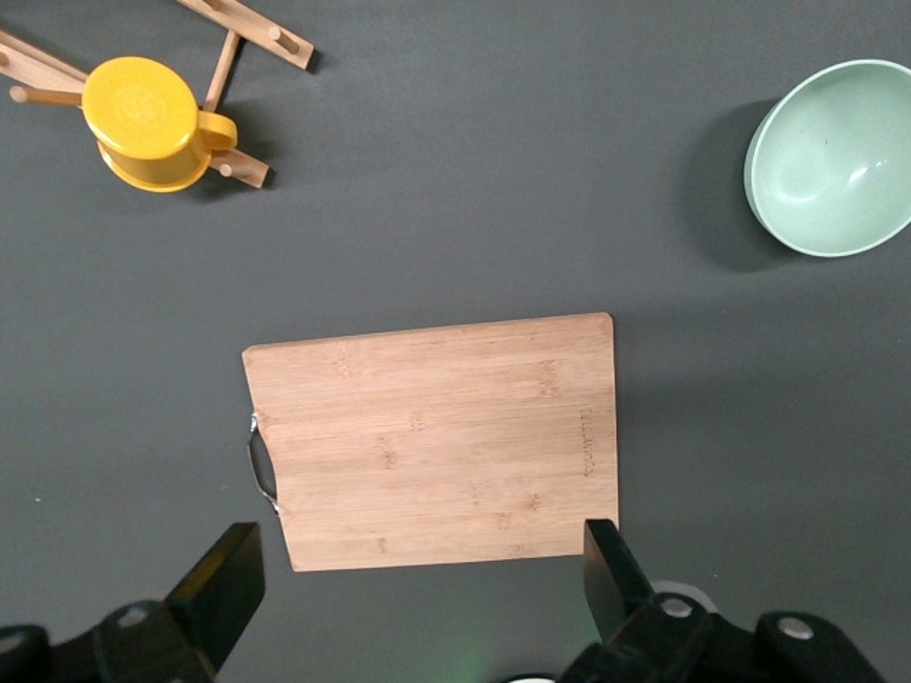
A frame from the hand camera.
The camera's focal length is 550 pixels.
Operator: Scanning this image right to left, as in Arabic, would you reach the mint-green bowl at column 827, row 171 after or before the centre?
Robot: before
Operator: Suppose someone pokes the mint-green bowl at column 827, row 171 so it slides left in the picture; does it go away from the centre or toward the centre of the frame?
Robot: toward the centre
